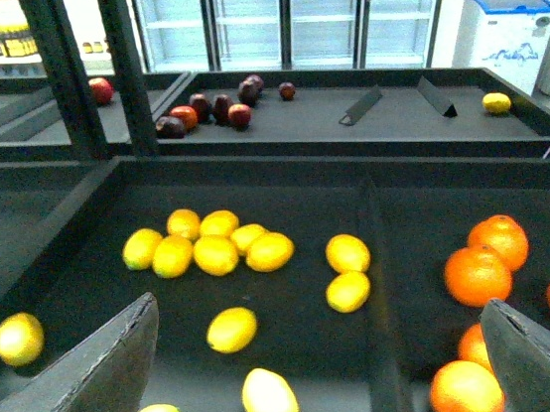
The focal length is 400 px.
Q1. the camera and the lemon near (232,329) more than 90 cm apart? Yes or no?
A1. no

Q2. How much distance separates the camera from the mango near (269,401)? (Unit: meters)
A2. About 0.45 m.

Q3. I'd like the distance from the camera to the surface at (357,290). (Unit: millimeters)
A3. Roughly 609 mm.

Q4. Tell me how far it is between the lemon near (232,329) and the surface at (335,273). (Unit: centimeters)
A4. Best guess: 23 cm.

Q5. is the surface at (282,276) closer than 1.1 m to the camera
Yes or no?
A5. yes

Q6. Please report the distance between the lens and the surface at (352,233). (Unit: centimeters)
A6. 80 cm, roughly.

